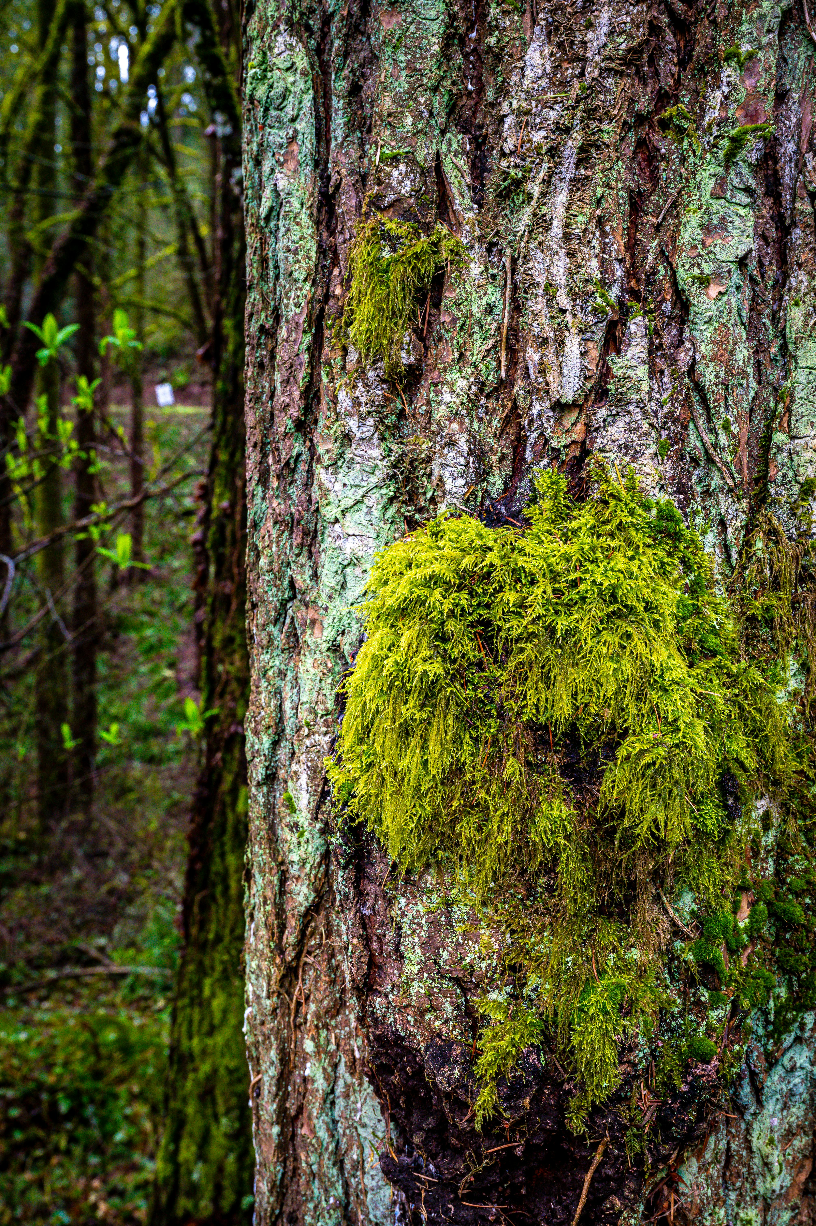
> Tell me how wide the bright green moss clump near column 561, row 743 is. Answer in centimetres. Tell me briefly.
26.4 cm wide.
